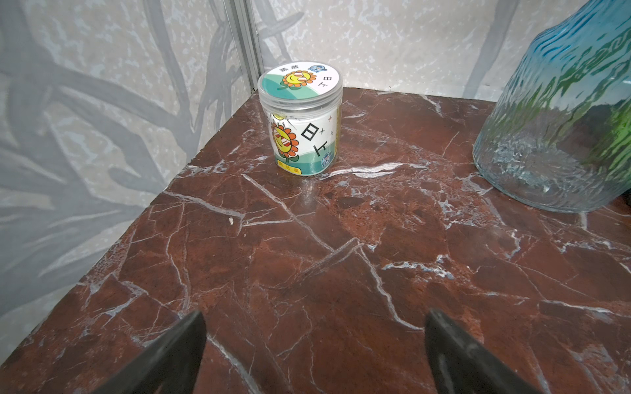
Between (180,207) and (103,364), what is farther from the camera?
(180,207)

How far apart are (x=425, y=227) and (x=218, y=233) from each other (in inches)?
7.74

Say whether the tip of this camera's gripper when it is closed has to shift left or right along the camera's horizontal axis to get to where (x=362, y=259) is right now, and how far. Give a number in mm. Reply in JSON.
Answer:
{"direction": "right", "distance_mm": 42}

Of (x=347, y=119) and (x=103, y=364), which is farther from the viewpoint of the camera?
(x=347, y=119)

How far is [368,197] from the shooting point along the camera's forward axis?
232 millimetres

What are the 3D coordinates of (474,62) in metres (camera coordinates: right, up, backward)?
(0.246, 0.193, -0.339)

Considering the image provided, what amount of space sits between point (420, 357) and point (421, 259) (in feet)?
0.222

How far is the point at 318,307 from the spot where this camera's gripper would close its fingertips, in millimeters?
79

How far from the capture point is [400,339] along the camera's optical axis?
6.03 inches

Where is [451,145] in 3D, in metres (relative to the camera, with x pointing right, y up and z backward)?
(0.171, 0.059, -0.276)

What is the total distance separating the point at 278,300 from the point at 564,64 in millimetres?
263

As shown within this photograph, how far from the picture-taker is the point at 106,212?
0.247m

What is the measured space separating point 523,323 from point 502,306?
0.014 m

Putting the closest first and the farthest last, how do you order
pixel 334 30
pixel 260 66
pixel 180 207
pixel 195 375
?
pixel 195 375 → pixel 180 207 → pixel 334 30 → pixel 260 66

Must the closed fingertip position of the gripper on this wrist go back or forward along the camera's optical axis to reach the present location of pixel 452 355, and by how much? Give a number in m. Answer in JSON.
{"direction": "back", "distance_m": 0.020}

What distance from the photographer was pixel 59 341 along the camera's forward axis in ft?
0.533

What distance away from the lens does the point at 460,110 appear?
0.322 m

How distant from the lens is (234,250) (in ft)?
0.661

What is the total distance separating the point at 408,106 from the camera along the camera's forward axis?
0.336 meters

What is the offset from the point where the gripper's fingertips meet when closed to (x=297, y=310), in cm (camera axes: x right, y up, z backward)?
(-1.3, -3.1, -7.3)

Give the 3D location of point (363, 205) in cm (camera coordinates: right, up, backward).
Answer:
(5.0, -0.9, -22.6)

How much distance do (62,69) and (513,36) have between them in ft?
1.724

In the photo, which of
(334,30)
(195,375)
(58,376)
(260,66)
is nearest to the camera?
(195,375)

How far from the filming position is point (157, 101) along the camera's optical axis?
0.285 meters

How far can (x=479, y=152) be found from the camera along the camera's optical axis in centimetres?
24.3

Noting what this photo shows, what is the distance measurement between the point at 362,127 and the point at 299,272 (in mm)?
210

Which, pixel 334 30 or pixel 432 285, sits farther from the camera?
pixel 334 30
